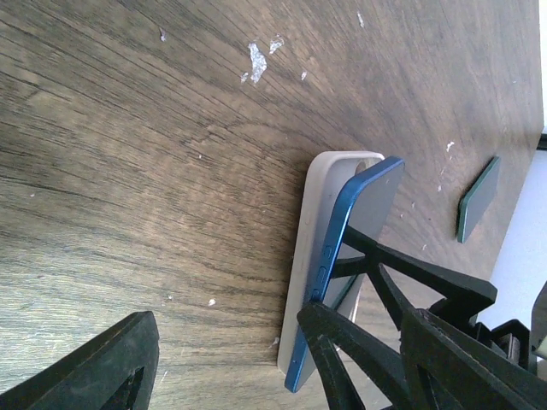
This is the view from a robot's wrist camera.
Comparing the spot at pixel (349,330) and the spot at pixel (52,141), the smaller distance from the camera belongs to the spot at pixel (52,141).
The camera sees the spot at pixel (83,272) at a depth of 5in.
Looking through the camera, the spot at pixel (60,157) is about 4in away.
